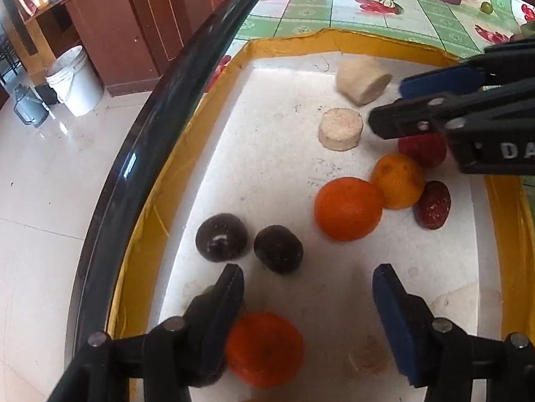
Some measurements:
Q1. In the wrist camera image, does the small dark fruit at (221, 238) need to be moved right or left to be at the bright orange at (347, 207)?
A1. right

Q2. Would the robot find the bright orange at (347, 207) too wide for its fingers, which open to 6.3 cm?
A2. no

